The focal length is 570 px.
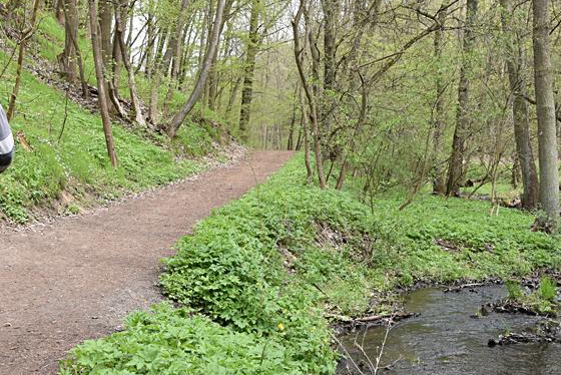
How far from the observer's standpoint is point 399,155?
14035 mm

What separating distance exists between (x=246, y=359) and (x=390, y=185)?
10785 mm

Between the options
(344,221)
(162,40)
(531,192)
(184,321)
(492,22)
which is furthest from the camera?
(162,40)

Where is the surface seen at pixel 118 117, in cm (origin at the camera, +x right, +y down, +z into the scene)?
(-463, -197, 1658)

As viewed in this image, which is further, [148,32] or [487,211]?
[148,32]

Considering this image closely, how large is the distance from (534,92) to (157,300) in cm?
1134

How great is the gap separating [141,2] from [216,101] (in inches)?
496

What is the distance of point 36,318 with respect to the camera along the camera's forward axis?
4979 mm

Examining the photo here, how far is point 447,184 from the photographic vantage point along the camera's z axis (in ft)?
54.9

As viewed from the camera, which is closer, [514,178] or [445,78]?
[445,78]

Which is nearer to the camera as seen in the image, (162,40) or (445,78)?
(445,78)

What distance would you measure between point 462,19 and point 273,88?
2764 centimetres

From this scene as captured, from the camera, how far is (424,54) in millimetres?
13708

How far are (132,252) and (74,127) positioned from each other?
668 cm

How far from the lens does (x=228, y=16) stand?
69.8ft

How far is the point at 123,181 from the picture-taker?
39.3ft

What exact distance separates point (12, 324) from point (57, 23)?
68.9 feet

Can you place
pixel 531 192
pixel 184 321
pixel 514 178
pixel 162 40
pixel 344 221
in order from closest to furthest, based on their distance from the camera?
1. pixel 184 321
2. pixel 344 221
3. pixel 531 192
4. pixel 514 178
5. pixel 162 40

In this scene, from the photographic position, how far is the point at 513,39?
12.9 m

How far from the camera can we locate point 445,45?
45.4ft

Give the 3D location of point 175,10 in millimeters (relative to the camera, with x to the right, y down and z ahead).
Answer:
(-3028, -5099, 16978)

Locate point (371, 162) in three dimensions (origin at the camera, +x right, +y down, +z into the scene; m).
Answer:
(2.20, -0.58, 13.79)

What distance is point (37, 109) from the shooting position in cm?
1238
